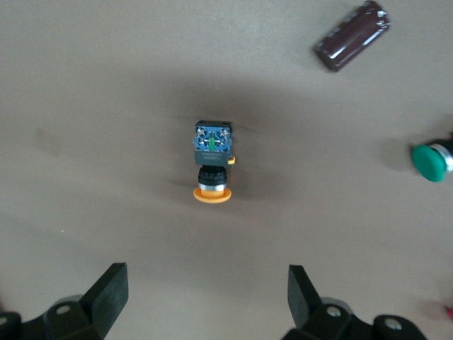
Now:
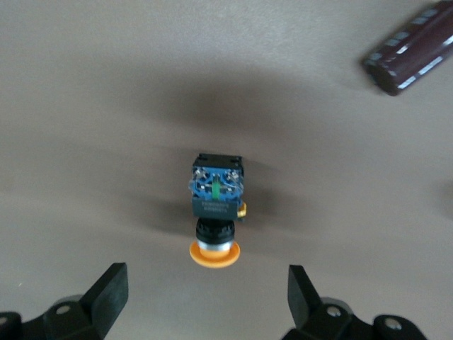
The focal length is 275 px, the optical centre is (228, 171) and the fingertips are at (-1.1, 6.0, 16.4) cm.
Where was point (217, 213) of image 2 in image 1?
[213, 160]
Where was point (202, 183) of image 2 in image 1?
[202, 139]
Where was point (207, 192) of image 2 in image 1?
[205, 145]
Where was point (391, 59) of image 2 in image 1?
[329, 47]
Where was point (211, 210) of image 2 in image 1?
[209, 158]
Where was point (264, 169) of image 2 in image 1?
[247, 131]
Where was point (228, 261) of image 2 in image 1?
[222, 199]
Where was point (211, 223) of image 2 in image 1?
[209, 170]
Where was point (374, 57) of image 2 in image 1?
[319, 45]
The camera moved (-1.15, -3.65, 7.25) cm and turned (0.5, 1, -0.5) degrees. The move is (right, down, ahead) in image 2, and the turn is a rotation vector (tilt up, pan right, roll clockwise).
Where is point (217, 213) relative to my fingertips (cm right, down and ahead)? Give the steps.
Match in image 1: (213, 160)
Lens distortion: small
Corrected for the turn = (213, 160) rotated by (-0.5, -1, 0.5) degrees = (208, 162)
Disparity in y = 162 - 213 = -51 px
Pixels from centre = 162 - 171 = -9 px
Depth = (focal length * move down - pixels from centre * move ahead) / disparity = (275 * (-3.65) - (-9) * 7.25) / (-51) = (-1003.75 - (-65.25)) / (-51) = -938.5 / (-51) = 18.4 cm
Right of the camera = (x - centre x) * depth / focal length = (217 - 228) * 18.4 / 275 = -0.7 cm
Down from the camera = (y - centre y) * depth / focal length = (213 - 171) * 18.4 / 275 = 2.8 cm
From the fingertips = (right, down, depth) - fingertips = (-0.7, 2.8, 18.4) - (-1.1, 6.0, 16.4) = (0.4, -3.2, 2.0) cm
Between the fingers? no
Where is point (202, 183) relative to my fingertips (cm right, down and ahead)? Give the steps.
Match in image 1: (202, 139)
Lens distortion: small
Corrected for the turn = (202, 139) rotated by (-0.5, -1, 0.5) degrees = (197, 141)
Disparity in y = 141 - 183 = -42 px
Pixels from centre = 141 - 171 = -30 px
Depth = (focal length * move down - pixels from centre * move ahead) / disparity = (275 * (-3.65) - (-30) * 7.25) / (-42) = (-1003.75 - (-217.5)) / (-42) = -786.25 / (-42) = 18.7 cm
Right of the camera = (x - centre x) * depth / focal length = (202 - 228) * 18.7 / 275 = -1.8 cm
Down from the camera = (y - centre y) * depth / focal length = (183 - 171) * 18.7 / 275 = 0.8 cm
From the fingertips = (right, down, depth) - fingertips = (-1.8, 0.8, 18.7) - (-1.1, 6.0, 16.4) = (-0.7, -5.2, 2.3) cm
Between the fingers? no
